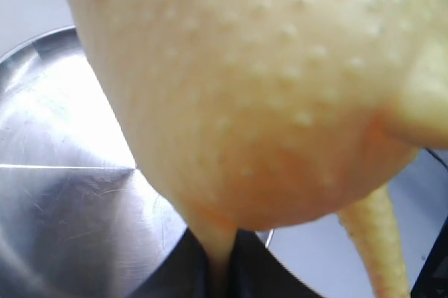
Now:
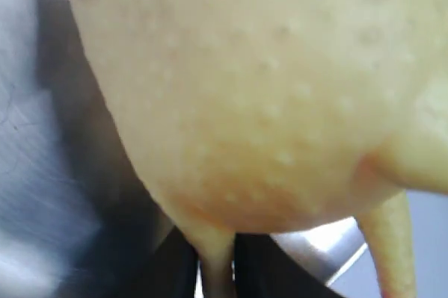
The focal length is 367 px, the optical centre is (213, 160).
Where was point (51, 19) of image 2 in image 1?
[73, 190]
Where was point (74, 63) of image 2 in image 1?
[85, 206]
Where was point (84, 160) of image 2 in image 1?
[97, 249]
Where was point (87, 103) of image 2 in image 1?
[94, 222]
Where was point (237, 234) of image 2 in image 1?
on the gripper
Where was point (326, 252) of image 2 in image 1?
hidden
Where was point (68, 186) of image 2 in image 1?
[92, 263]
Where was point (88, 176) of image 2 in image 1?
[101, 256]
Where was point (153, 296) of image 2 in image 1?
on the gripper
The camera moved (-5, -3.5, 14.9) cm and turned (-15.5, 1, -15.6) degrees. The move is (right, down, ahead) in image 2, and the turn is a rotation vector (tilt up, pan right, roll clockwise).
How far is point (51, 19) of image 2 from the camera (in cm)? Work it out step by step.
Match in image 1: (73, 190)
Lens distortion: small
Corrected for the turn = (73, 190) rotated by (15.5, -1, 15.6) degrees = (72, 49)
Disparity in y = 49 - 19 = 30 px
Pixels from centre = 49 - 160 = -111 px
Depth = (focal length · move down - pixels from centre · move ahead) / disparity = (367 · (-3.5) - (-111) · 14.9) / 30 = (-1284.5 - (-1653.9)) / 30 = 369.4 / 30 = 12.3 cm
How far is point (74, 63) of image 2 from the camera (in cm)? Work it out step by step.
Match in image 1: (85, 206)
Lens distortion: small
Corrected for the turn = (85, 206) rotated by (15.5, -1, 15.6) degrees = (82, 69)
Disparity in x = 82 - 74 = 8 px, too small to triangulate
Depth ≈ 12.7 cm
